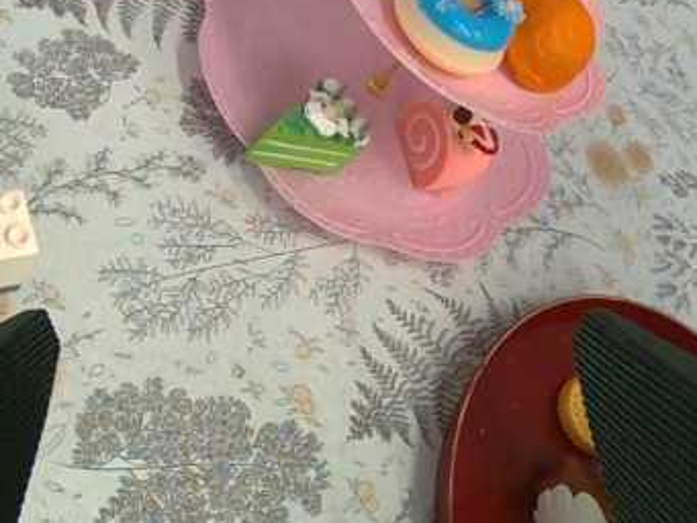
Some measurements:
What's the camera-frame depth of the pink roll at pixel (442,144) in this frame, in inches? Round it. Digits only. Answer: 21
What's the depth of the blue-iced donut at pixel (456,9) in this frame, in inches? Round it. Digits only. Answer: 17
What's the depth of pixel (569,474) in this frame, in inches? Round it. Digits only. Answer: 21
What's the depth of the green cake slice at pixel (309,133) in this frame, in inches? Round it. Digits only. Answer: 19
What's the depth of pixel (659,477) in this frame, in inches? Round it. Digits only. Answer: 5
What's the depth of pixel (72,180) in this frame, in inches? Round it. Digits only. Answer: 18
